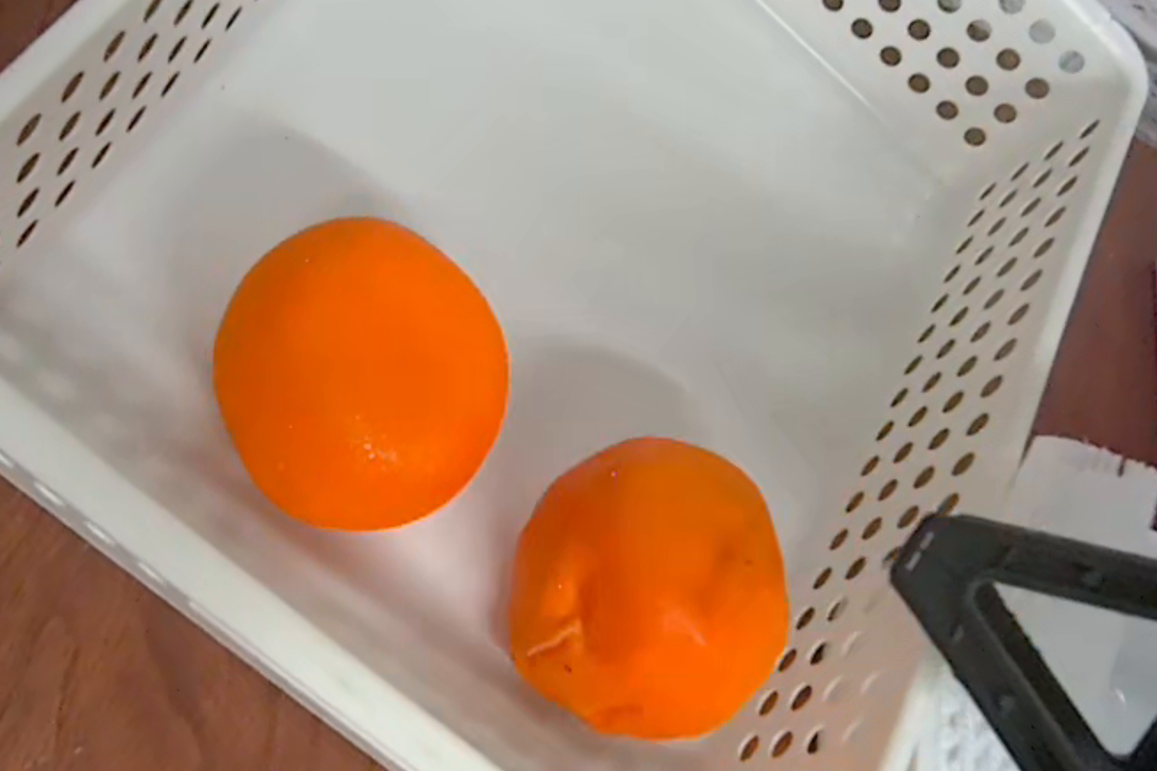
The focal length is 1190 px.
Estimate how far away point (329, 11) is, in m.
0.389
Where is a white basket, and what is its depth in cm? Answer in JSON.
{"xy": [513, 11], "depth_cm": 41.9}
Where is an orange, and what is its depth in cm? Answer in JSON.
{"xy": [360, 349], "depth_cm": 29.7}
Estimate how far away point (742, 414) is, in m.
0.410
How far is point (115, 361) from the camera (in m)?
0.330
